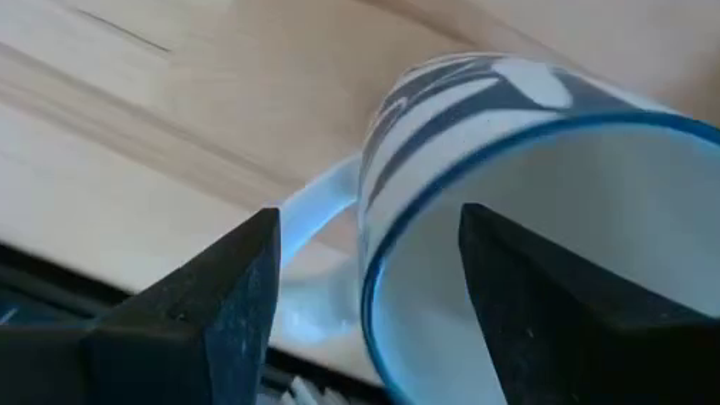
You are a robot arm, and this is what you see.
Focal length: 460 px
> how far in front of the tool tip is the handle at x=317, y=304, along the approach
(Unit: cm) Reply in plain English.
Along the gripper's pointing direction, the handle at x=317, y=304 lies ahead of the fingertips by 9.2 centimeters.
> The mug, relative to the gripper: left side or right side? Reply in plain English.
In the photo, the mug is found to the right of the gripper.
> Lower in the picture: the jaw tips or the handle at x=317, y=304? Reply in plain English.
The handle at x=317, y=304 is lower in the picture.
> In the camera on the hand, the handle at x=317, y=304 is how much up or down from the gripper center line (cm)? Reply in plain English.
In the gripper frame, the vertical correction needed to align with the handle at x=317, y=304 is 9.6 centimeters down.
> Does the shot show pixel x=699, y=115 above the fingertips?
Yes.
